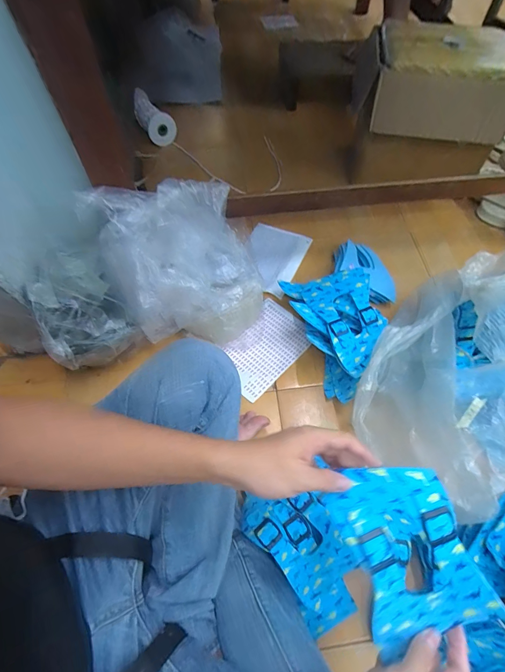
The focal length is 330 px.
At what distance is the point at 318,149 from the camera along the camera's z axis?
128.4 centimetres

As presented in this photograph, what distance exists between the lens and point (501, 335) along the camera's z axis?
456 millimetres

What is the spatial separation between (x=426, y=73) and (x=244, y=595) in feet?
3.249

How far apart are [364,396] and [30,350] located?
64.3 cm

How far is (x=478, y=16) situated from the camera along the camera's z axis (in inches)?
48.97

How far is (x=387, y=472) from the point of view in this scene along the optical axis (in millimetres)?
295

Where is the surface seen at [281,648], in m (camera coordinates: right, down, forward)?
(0.032, 0.347, 0.322)

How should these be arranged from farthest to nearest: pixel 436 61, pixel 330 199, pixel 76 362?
1. pixel 436 61
2. pixel 330 199
3. pixel 76 362

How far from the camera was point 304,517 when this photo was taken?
1.348 ft

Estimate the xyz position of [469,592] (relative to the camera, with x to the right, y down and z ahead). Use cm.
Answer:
(19.4, 23.0, 25.4)

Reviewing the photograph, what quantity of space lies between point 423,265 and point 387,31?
0.510 meters

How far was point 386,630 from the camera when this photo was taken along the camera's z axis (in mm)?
268

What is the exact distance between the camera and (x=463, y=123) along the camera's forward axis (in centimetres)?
75.7

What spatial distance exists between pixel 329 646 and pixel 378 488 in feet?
1.039

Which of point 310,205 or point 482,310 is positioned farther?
point 310,205

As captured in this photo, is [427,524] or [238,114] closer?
[427,524]

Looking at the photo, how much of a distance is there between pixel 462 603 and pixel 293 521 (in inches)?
8.03

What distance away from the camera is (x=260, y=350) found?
0.682m

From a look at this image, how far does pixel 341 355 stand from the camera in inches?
22.45

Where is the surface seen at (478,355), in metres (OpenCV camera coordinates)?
(0.372, 0.035, 0.511)

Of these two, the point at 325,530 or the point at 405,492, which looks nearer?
the point at 405,492

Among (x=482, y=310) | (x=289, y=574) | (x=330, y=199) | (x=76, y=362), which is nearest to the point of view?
(x=289, y=574)

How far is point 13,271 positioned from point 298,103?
3.568ft
